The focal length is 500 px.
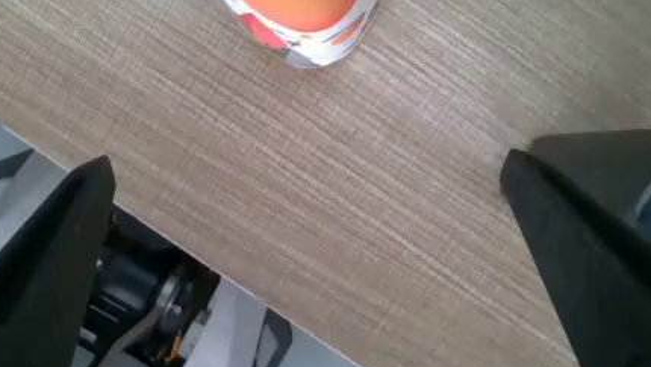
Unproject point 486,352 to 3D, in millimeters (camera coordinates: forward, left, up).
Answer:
(264, -82, -87)

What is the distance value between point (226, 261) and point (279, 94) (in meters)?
0.090

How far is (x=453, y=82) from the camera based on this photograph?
25.1cm

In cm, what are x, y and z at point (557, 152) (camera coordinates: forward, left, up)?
(21.9, -9.6, 1.3)

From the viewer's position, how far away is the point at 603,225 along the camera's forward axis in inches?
3.85

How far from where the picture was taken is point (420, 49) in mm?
249

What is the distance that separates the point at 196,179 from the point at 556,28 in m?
0.189

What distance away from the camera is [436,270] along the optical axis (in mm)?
259

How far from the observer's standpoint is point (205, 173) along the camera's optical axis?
0.250 metres

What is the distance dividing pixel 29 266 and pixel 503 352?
0.242m

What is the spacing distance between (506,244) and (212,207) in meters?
0.149

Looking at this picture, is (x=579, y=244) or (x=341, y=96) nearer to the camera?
(x=579, y=244)

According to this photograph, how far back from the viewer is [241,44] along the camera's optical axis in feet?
0.806

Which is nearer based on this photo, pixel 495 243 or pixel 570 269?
pixel 570 269

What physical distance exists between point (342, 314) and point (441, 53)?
5.48 inches

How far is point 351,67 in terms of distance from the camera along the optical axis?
9.79 inches

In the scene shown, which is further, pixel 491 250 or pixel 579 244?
pixel 491 250

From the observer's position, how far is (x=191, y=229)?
252 millimetres

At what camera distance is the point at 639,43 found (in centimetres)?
25.2

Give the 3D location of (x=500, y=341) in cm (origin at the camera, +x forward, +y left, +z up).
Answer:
(26.3, -8.8, -8.1)

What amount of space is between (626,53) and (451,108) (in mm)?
83
